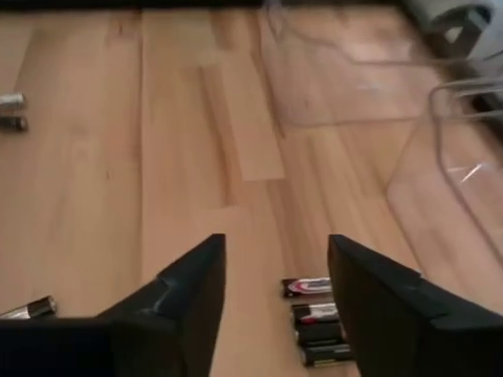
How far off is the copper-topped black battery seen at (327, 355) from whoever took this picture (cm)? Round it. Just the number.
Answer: 23
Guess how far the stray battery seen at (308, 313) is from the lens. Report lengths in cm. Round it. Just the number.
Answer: 25
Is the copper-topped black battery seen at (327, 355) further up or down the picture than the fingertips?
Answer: down
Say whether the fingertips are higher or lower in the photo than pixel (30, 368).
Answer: higher
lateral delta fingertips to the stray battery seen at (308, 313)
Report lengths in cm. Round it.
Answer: right: 4
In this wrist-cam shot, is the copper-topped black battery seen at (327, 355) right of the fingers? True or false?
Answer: true
